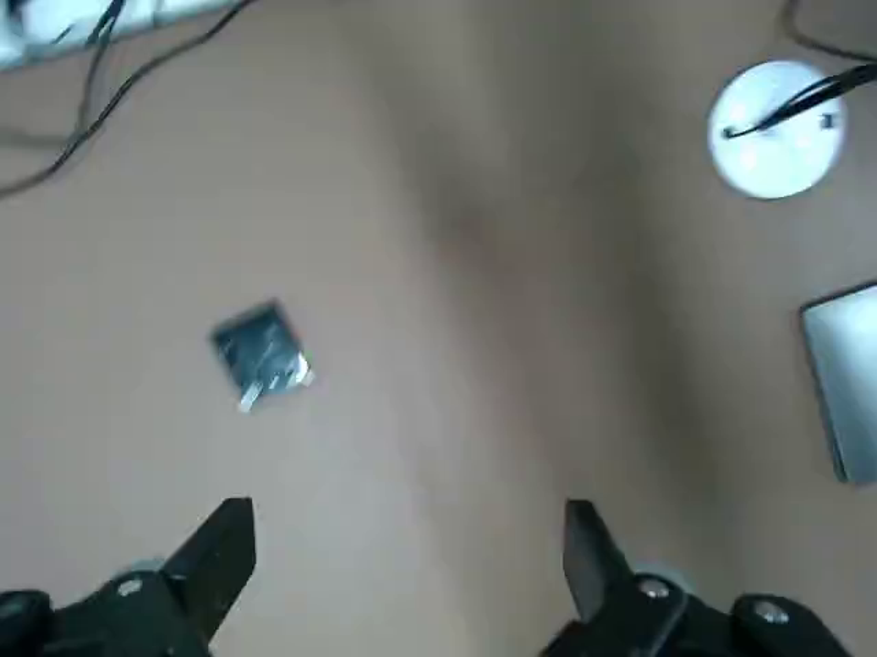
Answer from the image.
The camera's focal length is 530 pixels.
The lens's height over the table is 552 millimetres.
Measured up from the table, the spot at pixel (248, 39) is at 0 millimetres.
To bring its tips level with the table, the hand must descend 400 millimetres.
